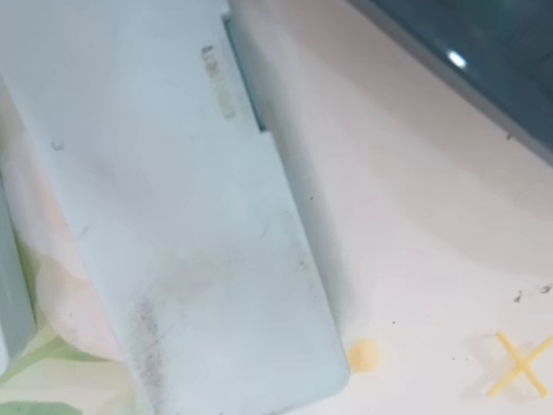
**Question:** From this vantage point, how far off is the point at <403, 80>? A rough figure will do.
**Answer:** approximately 19 centimeters

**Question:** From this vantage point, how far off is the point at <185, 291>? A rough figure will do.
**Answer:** approximately 17 centimeters

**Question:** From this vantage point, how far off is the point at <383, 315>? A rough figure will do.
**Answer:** approximately 20 centimeters

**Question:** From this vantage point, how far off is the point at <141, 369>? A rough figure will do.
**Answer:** approximately 17 centimeters

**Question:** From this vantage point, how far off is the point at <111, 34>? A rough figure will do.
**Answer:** approximately 16 centimeters

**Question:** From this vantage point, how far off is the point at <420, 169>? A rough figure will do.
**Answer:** approximately 19 centimeters

